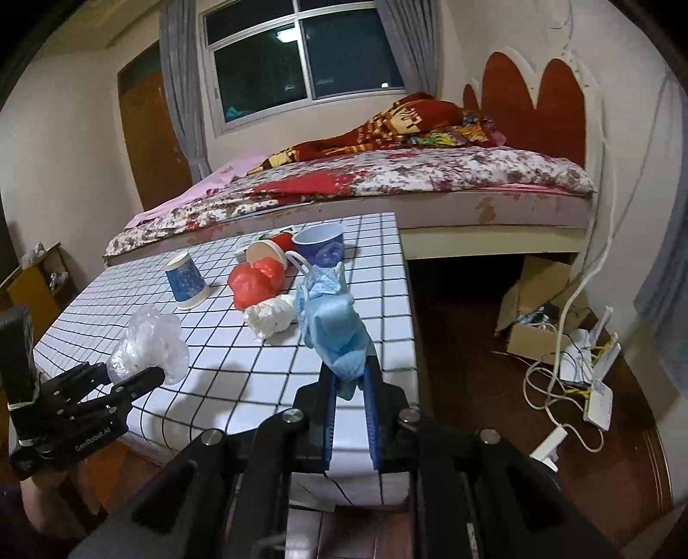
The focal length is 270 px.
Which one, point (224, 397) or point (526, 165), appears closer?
point (224, 397)

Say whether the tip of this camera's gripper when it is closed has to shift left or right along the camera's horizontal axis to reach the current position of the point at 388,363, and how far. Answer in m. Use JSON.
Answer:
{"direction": "right", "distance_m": 0.038}

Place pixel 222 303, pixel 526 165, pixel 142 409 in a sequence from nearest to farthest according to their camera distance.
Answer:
pixel 142 409, pixel 222 303, pixel 526 165

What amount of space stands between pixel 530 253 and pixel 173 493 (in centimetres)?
100.5

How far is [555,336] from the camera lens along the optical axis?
1.909ft

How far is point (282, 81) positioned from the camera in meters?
1.549

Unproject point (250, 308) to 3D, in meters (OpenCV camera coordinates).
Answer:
(-0.104, 0.012, 0.275)

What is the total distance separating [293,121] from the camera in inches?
67.41

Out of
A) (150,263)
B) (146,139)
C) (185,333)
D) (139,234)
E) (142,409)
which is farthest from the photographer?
(146,139)

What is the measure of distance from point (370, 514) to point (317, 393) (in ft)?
1.787

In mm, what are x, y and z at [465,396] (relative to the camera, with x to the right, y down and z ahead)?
(324, 267, 628)

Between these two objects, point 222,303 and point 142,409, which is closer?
point 142,409

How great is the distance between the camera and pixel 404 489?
218mm

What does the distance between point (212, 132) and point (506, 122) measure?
86.75 inches

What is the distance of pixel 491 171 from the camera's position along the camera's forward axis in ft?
1.892

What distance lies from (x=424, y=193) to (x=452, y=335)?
465 millimetres

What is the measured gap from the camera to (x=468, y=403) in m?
0.608

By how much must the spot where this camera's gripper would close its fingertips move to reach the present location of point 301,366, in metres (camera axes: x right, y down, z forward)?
(-0.045, 0.032, 0.125)

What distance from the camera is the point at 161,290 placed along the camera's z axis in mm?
483

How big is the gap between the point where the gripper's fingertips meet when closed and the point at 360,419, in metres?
0.090

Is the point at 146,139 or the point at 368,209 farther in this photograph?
the point at 146,139

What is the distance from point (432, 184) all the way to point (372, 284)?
15.87 inches

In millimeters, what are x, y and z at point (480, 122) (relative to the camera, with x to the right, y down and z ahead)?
(720, -939, 1057)

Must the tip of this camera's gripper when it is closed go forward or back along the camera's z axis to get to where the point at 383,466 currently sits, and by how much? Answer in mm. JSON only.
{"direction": "back", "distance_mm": 65}

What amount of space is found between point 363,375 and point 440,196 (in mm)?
622

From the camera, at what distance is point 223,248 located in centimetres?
60.1

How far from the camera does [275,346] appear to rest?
285 millimetres
